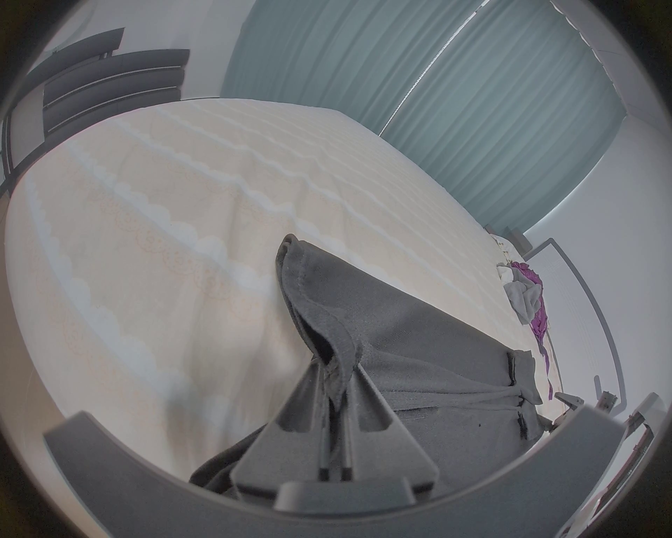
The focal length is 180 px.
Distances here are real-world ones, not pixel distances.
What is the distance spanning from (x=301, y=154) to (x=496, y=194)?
6.066 ft

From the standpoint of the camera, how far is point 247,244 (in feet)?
0.416

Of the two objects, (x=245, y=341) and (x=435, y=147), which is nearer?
(x=245, y=341)

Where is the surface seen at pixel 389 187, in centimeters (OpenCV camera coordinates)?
(11.7, -17.9, 36.6)

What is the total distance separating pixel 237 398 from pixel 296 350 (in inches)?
1.71

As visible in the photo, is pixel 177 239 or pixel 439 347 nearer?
pixel 177 239

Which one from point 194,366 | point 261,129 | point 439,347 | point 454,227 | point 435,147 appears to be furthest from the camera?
point 435,147

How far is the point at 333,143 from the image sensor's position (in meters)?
0.379

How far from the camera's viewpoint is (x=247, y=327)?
97 mm

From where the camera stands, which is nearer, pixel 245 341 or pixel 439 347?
pixel 245 341

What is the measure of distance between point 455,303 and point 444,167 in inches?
60.41

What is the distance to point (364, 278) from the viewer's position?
0.158 metres

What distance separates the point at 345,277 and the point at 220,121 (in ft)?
1.094

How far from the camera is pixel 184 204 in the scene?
0.116 meters

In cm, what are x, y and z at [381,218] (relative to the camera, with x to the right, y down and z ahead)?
(6.8, -7.6, 26.0)

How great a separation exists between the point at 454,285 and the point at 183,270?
341 mm

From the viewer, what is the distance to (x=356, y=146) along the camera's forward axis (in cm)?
46.5

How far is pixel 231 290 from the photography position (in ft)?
0.340

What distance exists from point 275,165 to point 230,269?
6.46 inches

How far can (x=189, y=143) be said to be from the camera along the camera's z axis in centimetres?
15.5

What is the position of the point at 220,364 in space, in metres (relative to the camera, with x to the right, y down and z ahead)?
(-0.061, 0.050, 0.080)

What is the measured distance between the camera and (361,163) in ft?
1.255

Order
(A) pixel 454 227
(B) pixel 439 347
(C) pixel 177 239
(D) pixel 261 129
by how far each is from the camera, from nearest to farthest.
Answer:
(C) pixel 177 239
(B) pixel 439 347
(D) pixel 261 129
(A) pixel 454 227
